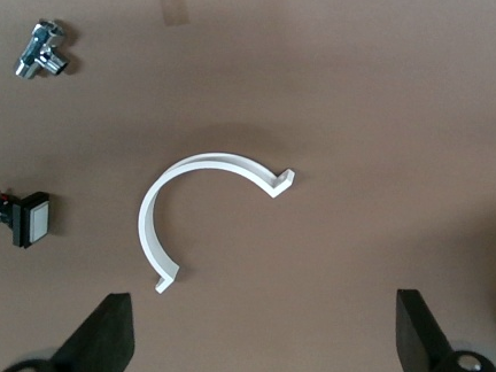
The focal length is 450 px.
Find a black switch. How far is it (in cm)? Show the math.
Position in the image: (22, 216)
Edges: (17, 198), (17, 246)
Span in the image = 246 - 198 = 48 px
Actual span ~ 5.0 cm
Depth = focal length * actual span / span in the image = 450 * 5.0 / 48 = 46.9 cm
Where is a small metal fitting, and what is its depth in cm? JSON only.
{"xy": [40, 48], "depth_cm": 40.5}
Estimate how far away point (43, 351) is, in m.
0.536
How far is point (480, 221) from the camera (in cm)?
46.4
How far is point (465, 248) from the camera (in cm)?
47.5
